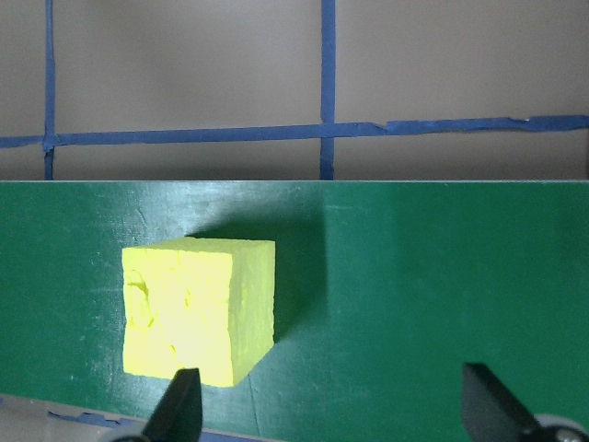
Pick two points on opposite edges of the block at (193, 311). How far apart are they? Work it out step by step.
Actual span ≈ 7.9 cm
Edges: (125, 310), (272, 313)
Span in pixels = √((272 - 125)² + (313 - 310)²) = 147 px
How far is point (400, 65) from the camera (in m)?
0.292
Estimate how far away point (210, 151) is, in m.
0.329
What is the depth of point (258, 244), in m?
0.233
